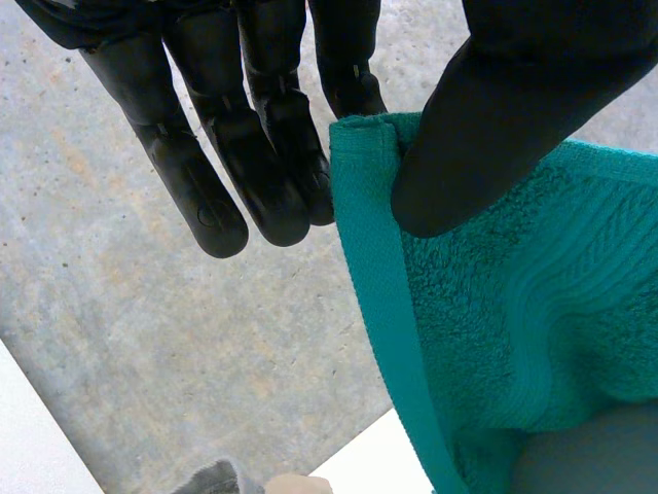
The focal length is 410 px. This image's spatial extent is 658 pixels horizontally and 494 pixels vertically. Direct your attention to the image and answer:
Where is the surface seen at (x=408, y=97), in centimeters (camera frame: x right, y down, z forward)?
(13.7, -26.6, 70.0)

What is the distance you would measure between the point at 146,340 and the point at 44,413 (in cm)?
16.1

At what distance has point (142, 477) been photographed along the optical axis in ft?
1.91

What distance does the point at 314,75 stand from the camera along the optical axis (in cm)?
68.2

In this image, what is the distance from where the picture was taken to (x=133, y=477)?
580 mm

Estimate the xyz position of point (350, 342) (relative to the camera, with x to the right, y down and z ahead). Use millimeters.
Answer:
(32, 145, 640)

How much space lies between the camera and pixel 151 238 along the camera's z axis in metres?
0.62

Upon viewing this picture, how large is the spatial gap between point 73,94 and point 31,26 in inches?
5.02

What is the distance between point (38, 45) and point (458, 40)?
2.293 feet

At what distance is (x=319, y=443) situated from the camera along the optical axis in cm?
61.7

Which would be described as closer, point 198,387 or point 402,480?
point 402,480

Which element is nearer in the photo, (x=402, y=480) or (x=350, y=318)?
(x=402, y=480)

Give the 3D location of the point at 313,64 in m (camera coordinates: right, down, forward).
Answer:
(-0.029, -0.316, 0.683)

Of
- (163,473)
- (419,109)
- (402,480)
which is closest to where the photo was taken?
(402,480)

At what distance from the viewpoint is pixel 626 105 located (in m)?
0.75

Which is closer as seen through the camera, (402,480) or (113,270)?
(402,480)

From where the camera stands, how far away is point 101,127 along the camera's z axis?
62.7 cm

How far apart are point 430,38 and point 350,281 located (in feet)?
1.50

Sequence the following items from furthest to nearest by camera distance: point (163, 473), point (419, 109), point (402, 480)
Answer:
point (419, 109), point (163, 473), point (402, 480)

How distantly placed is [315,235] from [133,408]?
1.230 feet

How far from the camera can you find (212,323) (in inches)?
24.29

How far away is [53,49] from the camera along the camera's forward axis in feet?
2.07

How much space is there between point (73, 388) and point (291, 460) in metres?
0.34
